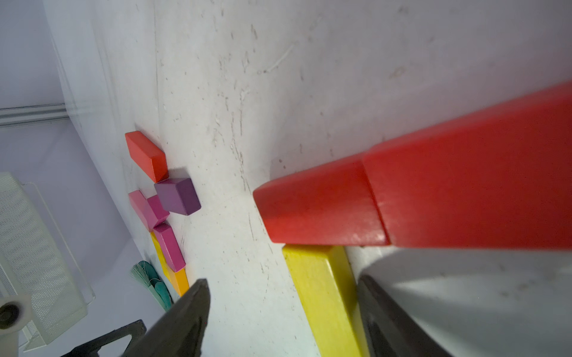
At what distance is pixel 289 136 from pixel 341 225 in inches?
1.75

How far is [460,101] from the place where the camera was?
0.055 metres

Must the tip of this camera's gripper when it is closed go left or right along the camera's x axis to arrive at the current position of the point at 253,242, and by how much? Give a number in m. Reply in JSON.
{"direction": "left", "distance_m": 0.022}

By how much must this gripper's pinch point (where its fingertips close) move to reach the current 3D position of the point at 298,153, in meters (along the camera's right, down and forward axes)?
(0.007, -0.060, 0.001)

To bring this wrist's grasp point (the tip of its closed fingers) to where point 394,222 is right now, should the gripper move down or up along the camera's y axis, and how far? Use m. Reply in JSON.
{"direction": "up", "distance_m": 0.037}

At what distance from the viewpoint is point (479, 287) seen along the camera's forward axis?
6.7 cm

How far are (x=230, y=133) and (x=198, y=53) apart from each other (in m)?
0.047

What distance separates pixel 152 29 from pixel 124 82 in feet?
0.335

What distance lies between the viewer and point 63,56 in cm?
34.6

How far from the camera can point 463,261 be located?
68mm

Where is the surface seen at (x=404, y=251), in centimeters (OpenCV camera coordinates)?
(4.8, 2.8, 8.0)

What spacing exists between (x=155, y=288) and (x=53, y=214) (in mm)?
340

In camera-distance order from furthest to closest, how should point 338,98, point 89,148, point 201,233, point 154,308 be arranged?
point 154,308 → point 89,148 → point 201,233 → point 338,98

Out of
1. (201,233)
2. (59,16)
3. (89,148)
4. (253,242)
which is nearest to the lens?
(253,242)

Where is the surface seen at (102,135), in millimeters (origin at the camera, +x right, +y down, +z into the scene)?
(-331, -67, 367)

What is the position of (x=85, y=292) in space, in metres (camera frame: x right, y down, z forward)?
(-0.514, 0.288, 0.523)

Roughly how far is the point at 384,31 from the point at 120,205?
647 millimetres

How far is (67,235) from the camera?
534 millimetres

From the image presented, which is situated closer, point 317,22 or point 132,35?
point 317,22

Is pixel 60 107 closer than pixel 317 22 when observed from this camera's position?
No

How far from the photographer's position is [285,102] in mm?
91

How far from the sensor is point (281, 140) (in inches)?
3.95

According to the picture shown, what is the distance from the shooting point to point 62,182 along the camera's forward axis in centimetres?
54.8

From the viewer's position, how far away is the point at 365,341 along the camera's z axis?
0.323 ft

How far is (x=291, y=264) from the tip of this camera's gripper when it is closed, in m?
0.014

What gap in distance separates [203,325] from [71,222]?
0.706 m
